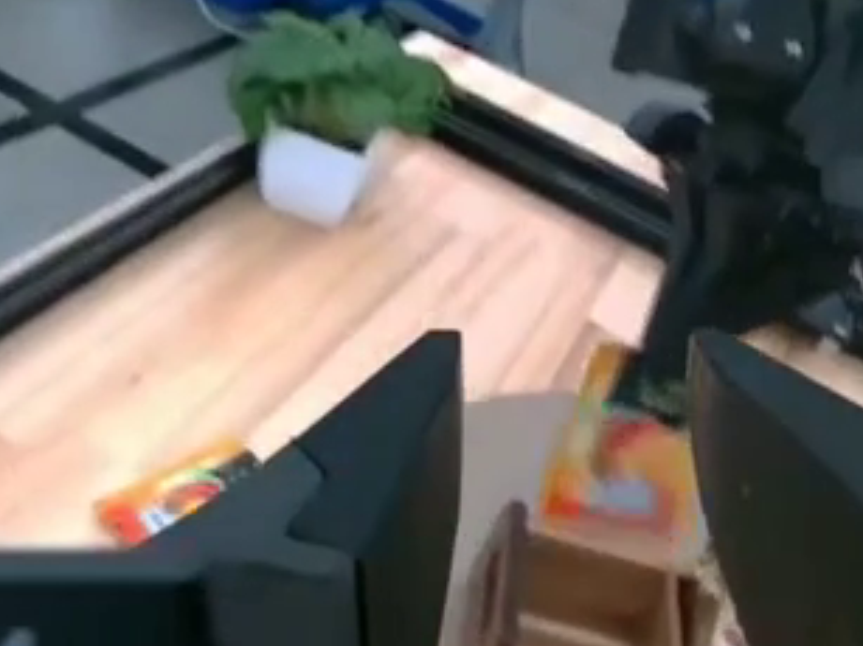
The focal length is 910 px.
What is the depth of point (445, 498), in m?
0.090
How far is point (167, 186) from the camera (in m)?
0.572
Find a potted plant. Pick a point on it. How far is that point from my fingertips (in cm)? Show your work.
Where the fingertips would meet: pixel (581, 378), depth ~ 11.0 cm
Potted plant: pixel (330, 85), depth ~ 54.4 cm
Ahead = object depth - fingertip depth = 54.4 - 11.0 = 43.4 cm
Right of the fingertips ~ -10.9 cm
Down from the fingertips ~ -9.9 cm
Straight-line distance = sqrt(ahead**2 + right**2 + down**2) = sqrt(43.4**2 + (-10.9)**2 + (-9.9)**2) = 45.8 cm
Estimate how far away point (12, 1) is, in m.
2.342
